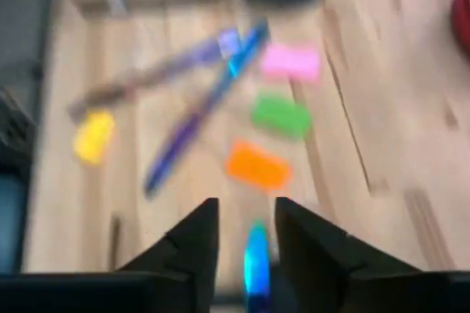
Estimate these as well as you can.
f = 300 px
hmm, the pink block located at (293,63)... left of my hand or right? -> Right.
